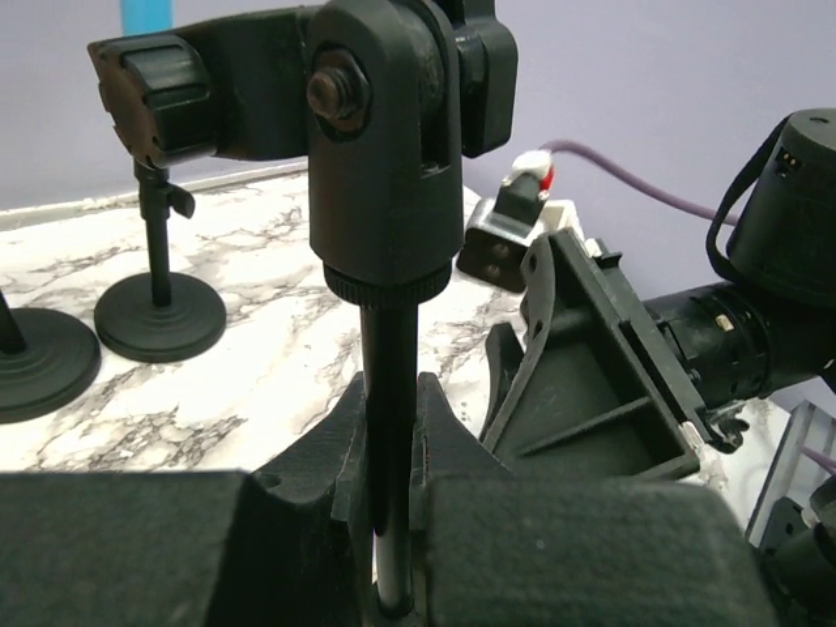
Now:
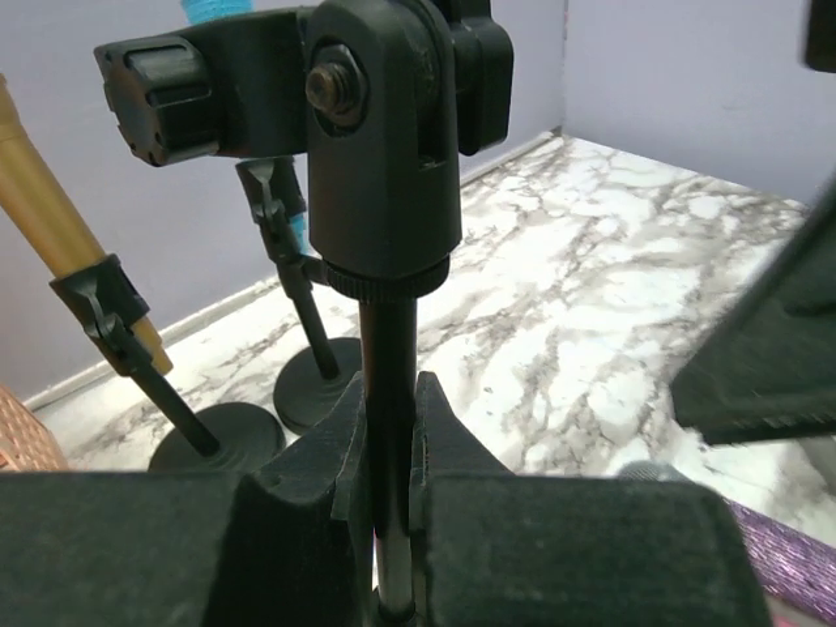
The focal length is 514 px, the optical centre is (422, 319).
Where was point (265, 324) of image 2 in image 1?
[92, 242]
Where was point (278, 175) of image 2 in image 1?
hidden
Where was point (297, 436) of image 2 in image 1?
[116, 356]
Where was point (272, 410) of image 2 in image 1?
[90, 325]
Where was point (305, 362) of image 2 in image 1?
[136, 287]
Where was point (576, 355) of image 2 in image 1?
hidden
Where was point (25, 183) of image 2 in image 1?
out of view
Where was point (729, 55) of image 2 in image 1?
[548, 134]
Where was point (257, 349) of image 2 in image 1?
[80, 264]
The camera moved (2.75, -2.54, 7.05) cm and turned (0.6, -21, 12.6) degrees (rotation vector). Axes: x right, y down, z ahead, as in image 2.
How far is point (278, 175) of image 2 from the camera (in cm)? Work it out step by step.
Same point in image 1: hidden, so can't triangulate
Depth ~ 36.0 cm
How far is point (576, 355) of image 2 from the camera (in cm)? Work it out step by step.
Same point in image 1: hidden, so can't triangulate
Depth ~ 46.6 cm
